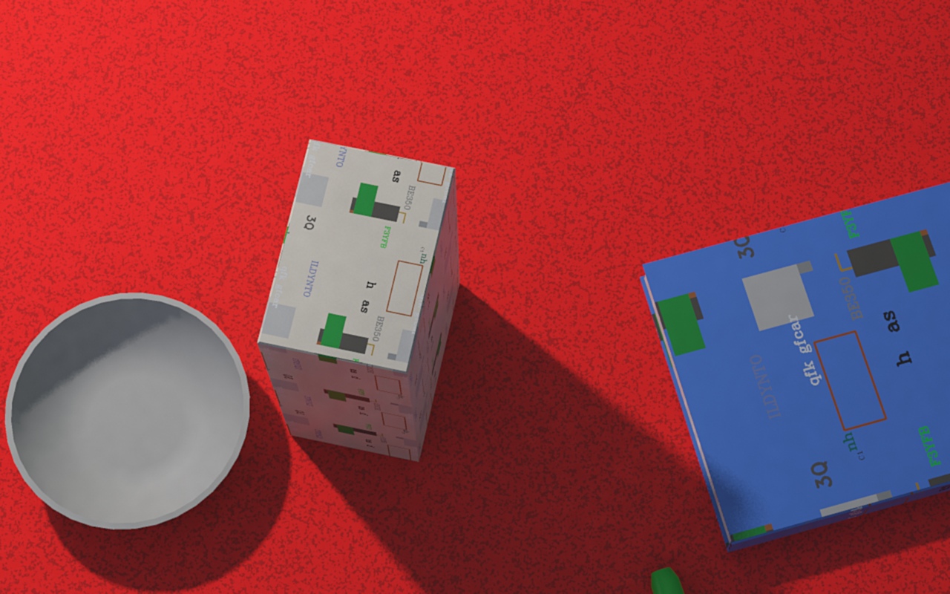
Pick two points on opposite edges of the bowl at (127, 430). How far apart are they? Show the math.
True size ≈ 11.9 cm
Edges: (127, 293), (127, 528)
Size in the image = 528 − 293 = 235 px
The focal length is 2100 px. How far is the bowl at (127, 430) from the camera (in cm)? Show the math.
Distance from the camera = focal length × true size ÷ size in the image = 2100 × 11.9 ÷ 235 = 106.3 cm
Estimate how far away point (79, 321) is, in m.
1.050
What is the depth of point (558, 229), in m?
1.088
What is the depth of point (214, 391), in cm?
105.2
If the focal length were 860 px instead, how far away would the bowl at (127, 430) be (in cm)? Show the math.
Distance from the camera = focal length × true size ÷ size in the image = 860 × 11.9 ÷ 235 = 43.5 cm
